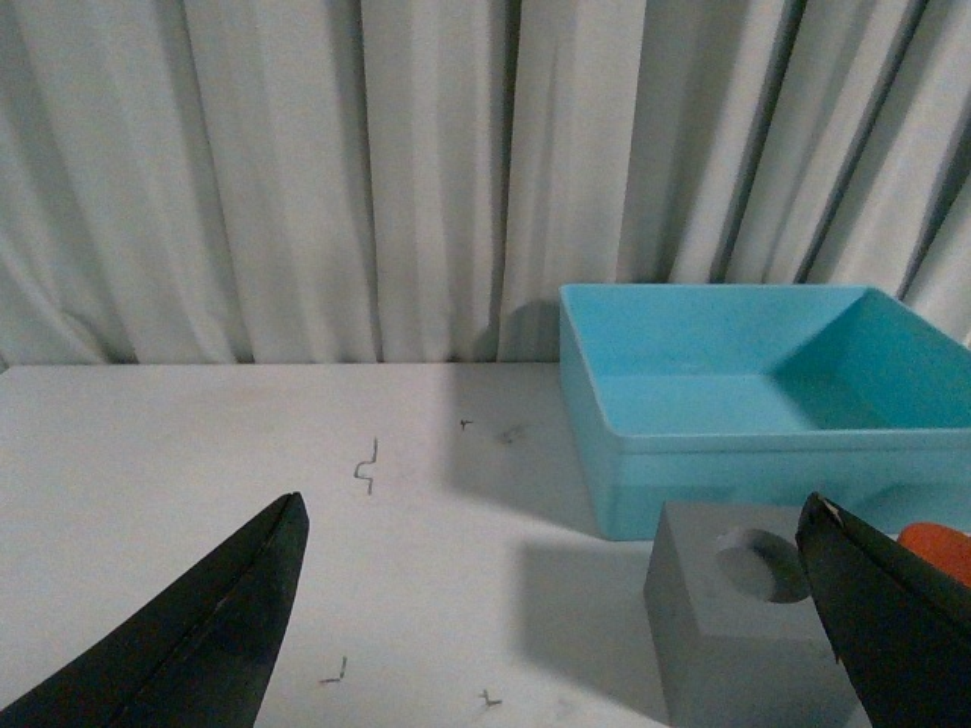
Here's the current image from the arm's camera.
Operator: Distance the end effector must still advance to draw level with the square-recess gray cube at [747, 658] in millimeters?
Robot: 102
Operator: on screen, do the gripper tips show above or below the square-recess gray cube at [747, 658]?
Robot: above
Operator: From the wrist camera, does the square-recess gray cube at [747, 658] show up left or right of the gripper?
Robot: right
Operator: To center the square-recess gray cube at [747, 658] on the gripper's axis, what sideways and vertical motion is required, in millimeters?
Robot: right: 116; down: 192
